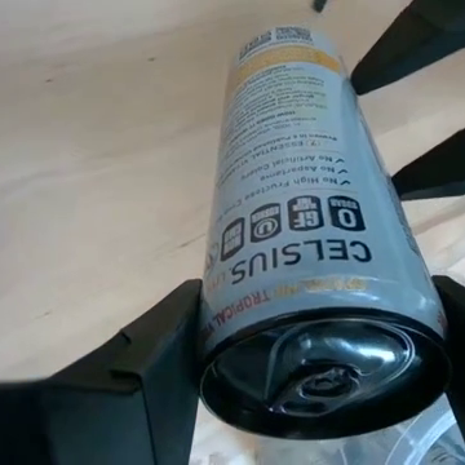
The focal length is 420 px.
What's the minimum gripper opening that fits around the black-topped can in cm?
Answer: 4.9 centimetres
